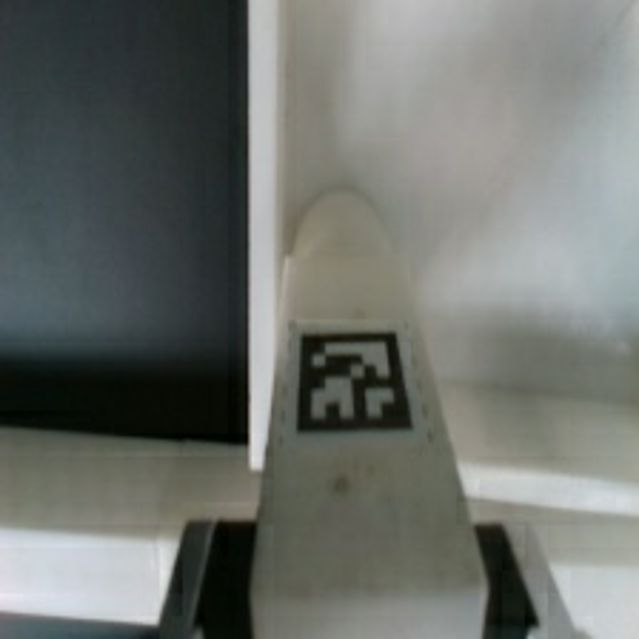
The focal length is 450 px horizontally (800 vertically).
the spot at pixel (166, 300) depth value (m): 0.151
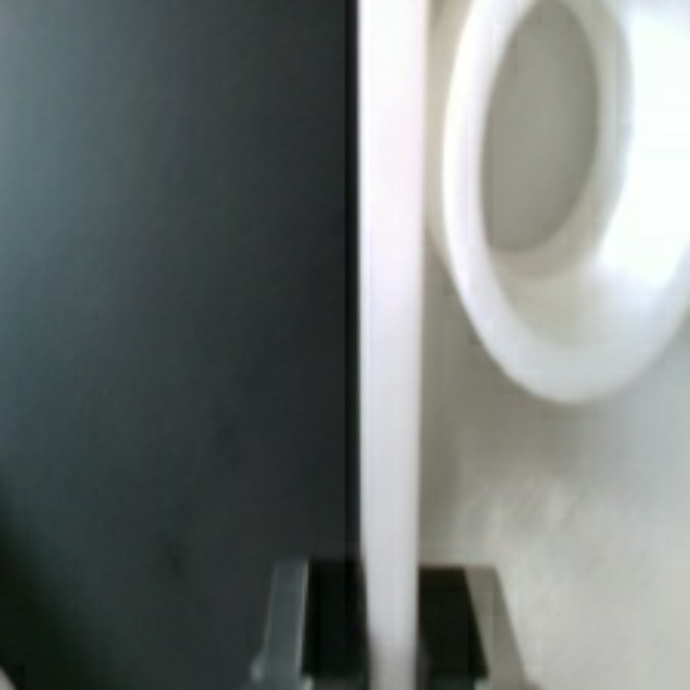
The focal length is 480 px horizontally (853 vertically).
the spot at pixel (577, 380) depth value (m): 0.063
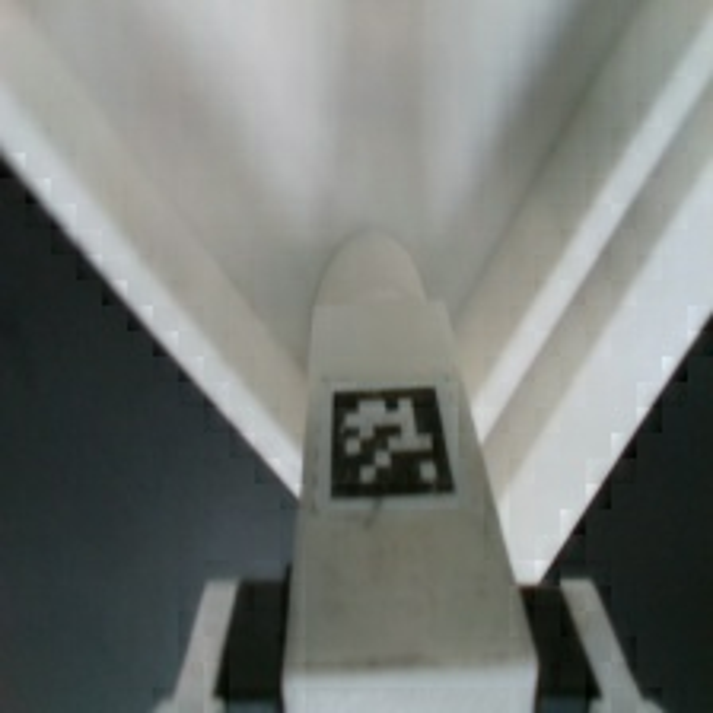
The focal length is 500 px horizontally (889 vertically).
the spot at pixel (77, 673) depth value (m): 0.172
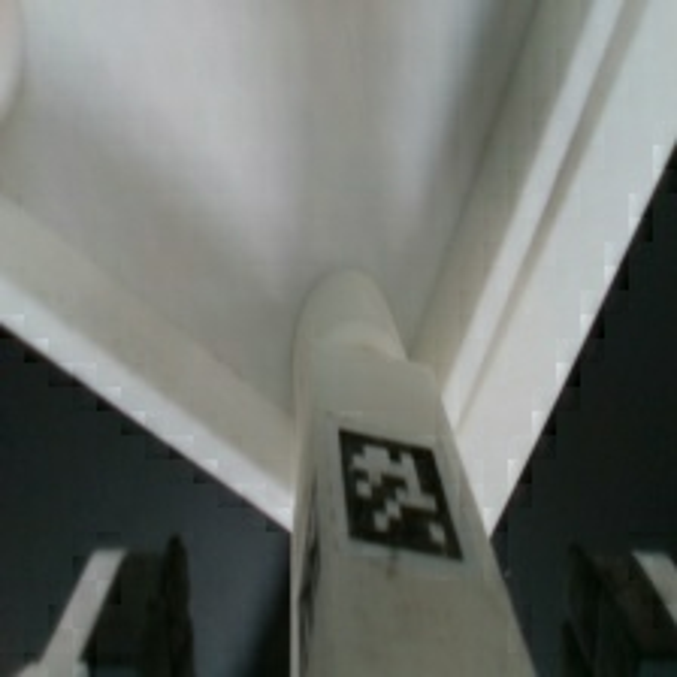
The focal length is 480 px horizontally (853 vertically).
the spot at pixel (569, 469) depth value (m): 0.176
